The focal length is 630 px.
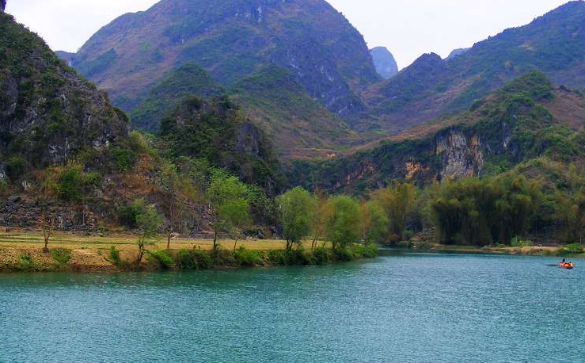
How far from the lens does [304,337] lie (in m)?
48.5

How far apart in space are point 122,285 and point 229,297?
1294cm

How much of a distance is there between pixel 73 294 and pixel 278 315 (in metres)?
20.9

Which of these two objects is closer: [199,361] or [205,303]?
[199,361]

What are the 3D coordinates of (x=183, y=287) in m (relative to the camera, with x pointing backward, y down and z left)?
(-72.66, 12.09, 12.46)

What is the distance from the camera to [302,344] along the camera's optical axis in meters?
46.2

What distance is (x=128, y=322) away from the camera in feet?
167

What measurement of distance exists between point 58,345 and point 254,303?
24.0 metres

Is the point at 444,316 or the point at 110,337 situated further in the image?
the point at 444,316

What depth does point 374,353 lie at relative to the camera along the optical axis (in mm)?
44138

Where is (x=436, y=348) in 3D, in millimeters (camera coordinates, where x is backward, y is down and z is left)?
(-45786, 12051, -10414)

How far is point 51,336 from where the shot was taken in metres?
44.9

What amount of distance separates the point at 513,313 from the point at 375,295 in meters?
16.2

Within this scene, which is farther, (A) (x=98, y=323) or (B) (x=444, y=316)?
(B) (x=444, y=316)

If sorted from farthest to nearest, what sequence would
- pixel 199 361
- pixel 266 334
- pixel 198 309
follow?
pixel 198 309, pixel 266 334, pixel 199 361

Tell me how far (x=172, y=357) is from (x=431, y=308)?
104 ft

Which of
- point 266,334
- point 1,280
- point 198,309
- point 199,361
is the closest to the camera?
point 199,361

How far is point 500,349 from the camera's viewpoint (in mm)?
45778

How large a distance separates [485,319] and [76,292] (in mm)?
40039

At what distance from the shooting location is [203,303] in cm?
6231

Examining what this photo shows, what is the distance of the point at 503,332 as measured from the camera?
52.3 metres

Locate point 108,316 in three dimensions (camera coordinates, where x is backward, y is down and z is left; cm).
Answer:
(-5270, 1116, 1522)

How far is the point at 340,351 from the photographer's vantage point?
44.5 meters
